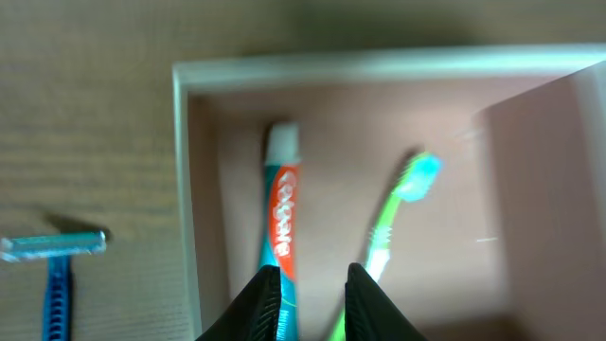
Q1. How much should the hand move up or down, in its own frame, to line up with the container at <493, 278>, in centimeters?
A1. Down by 8.9 centimeters.

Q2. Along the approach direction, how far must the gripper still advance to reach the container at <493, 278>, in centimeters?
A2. Around 8.8 centimeters.

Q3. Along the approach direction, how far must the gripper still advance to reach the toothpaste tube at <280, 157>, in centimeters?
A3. Around 9.6 centimeters.

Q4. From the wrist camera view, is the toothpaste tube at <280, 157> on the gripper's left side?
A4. Yep.

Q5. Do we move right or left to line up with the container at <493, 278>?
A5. Right.

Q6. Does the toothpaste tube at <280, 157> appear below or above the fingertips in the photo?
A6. Above.

